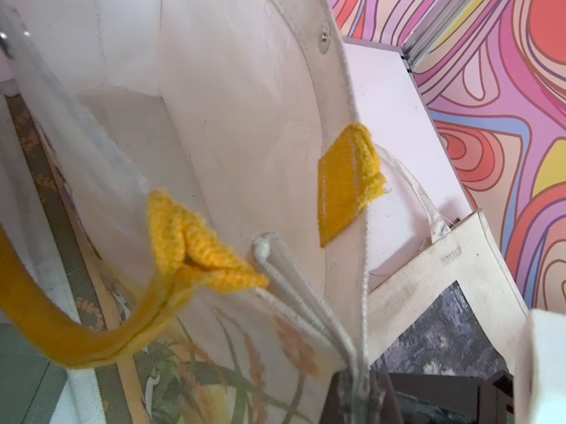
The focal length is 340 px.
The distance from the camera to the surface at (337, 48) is 14.4 cm.
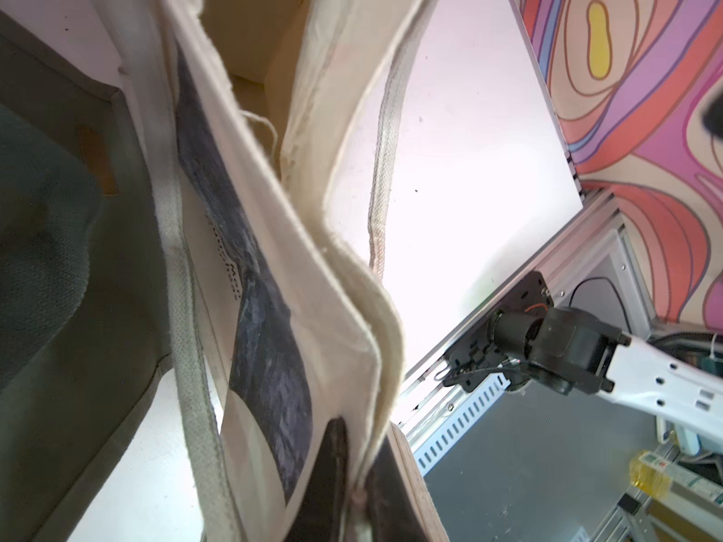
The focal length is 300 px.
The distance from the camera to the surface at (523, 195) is 47.1 cm.
